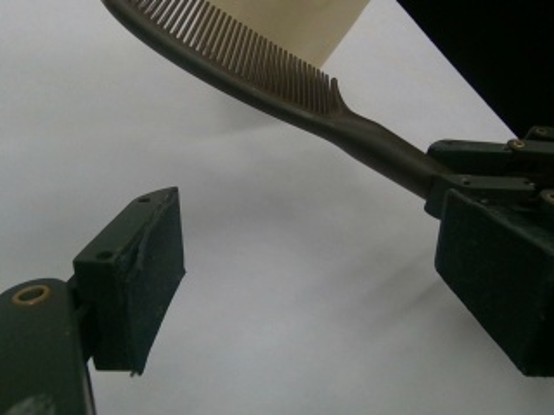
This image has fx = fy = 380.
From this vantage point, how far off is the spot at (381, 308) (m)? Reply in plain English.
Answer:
Depth: 0.244 m.
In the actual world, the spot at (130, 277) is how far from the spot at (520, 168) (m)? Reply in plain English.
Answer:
About 0.195 m.
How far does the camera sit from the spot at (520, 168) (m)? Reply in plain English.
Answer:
The depth is 0.190 m.
